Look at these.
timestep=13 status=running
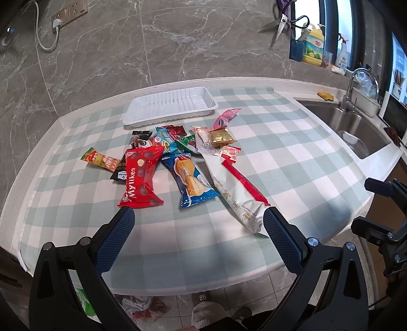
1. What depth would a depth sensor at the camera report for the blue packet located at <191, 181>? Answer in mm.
276 mm
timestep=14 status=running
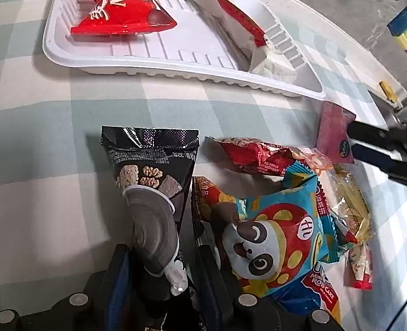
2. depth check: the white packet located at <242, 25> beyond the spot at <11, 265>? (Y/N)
Y
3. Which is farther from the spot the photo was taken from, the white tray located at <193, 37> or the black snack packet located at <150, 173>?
the white tray
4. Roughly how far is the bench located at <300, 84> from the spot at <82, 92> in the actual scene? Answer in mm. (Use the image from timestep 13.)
1236 mm
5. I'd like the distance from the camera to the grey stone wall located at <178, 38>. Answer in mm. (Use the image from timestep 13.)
492 mm
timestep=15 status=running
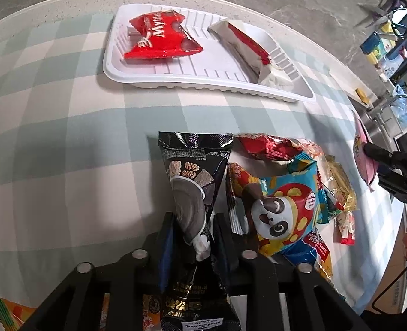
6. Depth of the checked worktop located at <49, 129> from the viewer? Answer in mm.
129 mm
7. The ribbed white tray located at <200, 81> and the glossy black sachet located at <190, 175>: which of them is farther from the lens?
the ribbed white tray
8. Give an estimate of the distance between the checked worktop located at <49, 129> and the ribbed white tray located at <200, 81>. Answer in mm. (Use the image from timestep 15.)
158 mm
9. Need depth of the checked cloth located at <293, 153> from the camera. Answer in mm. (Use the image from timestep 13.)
361 mm
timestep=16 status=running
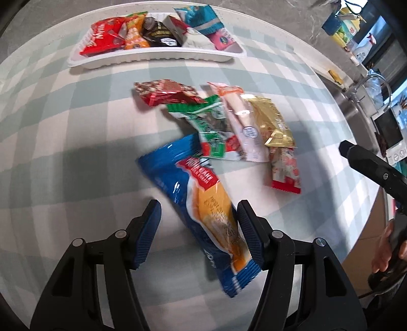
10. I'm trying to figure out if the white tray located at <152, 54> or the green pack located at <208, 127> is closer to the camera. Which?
the green pack
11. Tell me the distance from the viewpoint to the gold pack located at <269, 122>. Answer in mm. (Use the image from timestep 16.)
185 mm
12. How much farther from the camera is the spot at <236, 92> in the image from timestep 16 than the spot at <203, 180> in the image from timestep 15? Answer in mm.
90 mm
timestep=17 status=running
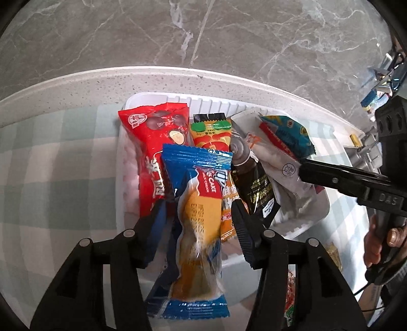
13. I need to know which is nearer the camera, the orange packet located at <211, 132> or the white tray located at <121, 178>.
the white tray
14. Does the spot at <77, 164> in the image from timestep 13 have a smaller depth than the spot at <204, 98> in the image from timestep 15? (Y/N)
N
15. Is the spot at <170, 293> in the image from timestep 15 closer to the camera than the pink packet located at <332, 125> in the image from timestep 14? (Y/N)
Y
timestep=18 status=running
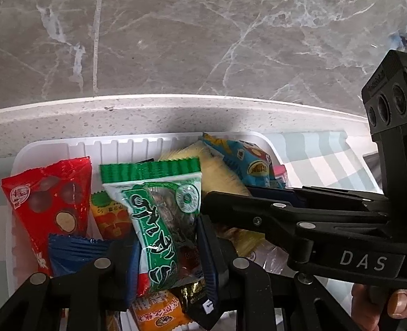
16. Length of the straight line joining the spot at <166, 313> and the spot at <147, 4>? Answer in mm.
252 mm
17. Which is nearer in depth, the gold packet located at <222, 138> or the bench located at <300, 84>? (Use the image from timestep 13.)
the gold packet
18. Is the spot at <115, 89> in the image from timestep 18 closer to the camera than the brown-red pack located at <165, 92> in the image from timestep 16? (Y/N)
N
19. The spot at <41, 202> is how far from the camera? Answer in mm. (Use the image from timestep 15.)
105 mm
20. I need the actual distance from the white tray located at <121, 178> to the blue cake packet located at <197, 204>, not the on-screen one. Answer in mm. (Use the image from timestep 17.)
80 mm
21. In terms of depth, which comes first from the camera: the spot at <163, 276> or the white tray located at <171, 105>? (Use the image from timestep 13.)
the spot at <163, 276>
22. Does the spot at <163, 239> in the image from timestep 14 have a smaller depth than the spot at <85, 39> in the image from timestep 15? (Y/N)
Y
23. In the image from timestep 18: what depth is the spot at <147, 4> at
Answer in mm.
138 mm
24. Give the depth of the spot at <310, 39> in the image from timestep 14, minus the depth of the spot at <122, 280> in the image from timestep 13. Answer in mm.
310 mm
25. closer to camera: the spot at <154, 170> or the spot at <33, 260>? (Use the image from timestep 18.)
the spot at <154, 170>
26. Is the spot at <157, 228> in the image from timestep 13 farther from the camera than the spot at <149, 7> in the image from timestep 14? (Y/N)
Y
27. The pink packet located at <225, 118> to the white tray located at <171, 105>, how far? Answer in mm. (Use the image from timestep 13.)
253 mm
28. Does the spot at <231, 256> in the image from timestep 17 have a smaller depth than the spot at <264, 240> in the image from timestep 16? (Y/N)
N
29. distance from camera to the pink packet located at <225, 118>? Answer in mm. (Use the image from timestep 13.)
462 mm
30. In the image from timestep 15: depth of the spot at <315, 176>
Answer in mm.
139 mm
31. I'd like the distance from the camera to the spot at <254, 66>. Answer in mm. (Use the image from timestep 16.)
283 mm
